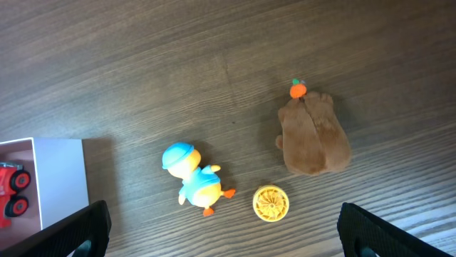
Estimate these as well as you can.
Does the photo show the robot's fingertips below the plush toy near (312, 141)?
Yes
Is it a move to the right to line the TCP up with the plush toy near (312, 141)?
Yes
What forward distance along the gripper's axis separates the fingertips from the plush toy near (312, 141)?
171 millimetres
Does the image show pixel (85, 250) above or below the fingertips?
Below
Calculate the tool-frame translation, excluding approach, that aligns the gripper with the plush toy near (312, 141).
Right: 101 millimetres; down: 57 millimetres
